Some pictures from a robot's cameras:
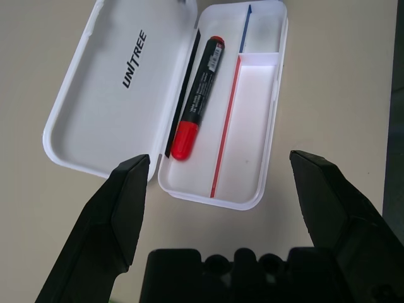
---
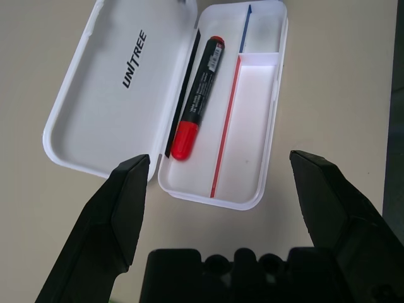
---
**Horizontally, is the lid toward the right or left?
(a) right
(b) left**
b

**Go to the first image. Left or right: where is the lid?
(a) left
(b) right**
a

